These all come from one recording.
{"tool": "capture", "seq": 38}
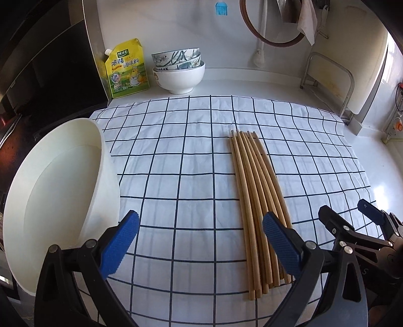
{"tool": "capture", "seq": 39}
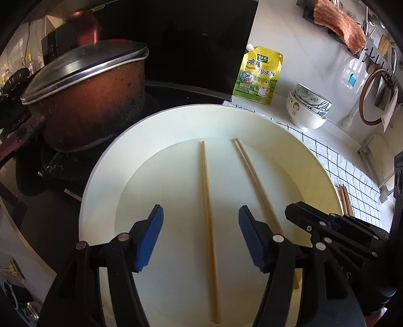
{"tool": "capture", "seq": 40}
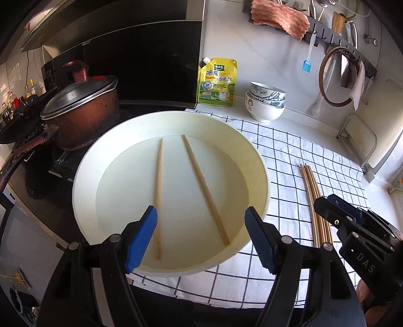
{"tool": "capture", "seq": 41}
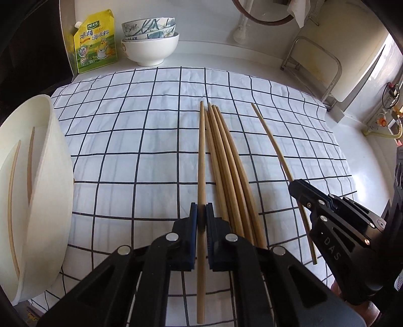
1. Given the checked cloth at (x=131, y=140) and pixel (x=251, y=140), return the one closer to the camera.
The checked cloth at (x=131, y=140).
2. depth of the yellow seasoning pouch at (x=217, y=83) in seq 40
18.5 inches.
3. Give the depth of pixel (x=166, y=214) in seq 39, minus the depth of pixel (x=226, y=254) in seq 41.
3.7 inches.
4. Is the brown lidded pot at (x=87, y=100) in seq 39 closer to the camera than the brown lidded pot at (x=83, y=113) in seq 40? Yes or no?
Yes.
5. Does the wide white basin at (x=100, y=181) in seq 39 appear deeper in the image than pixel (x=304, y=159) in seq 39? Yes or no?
No.
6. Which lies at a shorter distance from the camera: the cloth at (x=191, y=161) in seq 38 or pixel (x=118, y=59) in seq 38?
The cloth at (x=191, y=161) in seq 38.
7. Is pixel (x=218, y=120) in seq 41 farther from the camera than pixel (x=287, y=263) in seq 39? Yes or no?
Yes.
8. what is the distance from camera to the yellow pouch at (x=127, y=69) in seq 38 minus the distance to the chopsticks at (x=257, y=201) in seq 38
6.7 inches.
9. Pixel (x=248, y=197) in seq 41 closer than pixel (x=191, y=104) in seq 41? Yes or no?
Yes.
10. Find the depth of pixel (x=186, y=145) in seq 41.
7.4 inches.
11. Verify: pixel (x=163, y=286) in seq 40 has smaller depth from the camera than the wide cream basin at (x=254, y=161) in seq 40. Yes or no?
Yes.
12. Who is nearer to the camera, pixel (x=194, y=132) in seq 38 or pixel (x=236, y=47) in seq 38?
Pixel (x=194, y=132) in seq 38.
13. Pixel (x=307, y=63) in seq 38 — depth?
13.7 inches.
